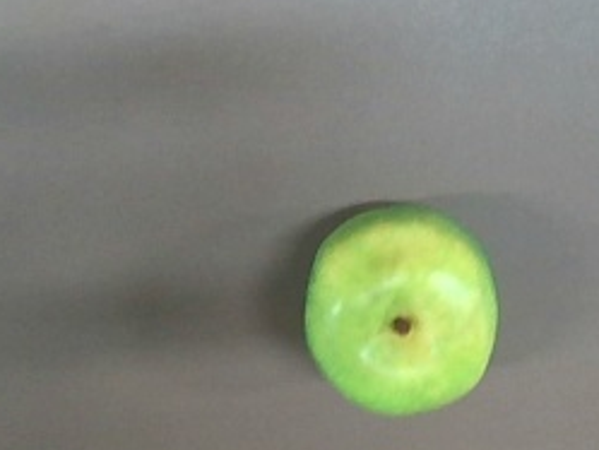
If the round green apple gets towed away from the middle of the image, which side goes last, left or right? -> Left
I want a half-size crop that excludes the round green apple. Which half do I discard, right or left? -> Right
